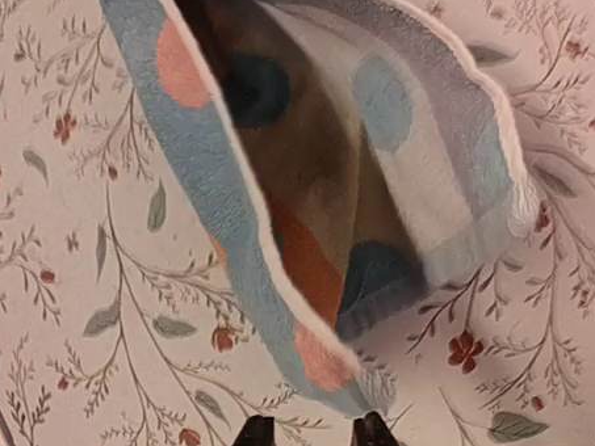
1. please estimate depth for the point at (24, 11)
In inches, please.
Around 10.4 in
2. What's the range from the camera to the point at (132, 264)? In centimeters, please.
Around 22.4 cm
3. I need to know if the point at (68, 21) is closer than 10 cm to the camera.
Nope
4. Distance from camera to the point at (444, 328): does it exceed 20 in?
Nope
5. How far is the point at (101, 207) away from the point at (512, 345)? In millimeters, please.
Around 225 mm
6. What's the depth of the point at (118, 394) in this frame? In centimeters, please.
Around 21.4 cm
